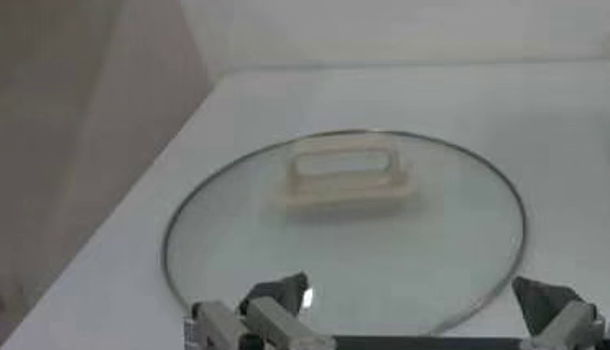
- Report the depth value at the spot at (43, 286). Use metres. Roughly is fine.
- The spot at (43, 286) sits about 1.05 metres away.
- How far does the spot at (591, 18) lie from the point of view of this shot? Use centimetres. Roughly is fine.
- Somewhere near 63 centimetres.
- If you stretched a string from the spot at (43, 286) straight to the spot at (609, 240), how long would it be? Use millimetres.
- About 973 millimetres, straight-line.
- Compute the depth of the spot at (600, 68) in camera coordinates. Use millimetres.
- I'd estimate 624 millimetres.
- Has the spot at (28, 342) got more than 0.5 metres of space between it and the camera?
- No
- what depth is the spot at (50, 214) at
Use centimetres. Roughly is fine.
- About 96 centimetres from the camera.
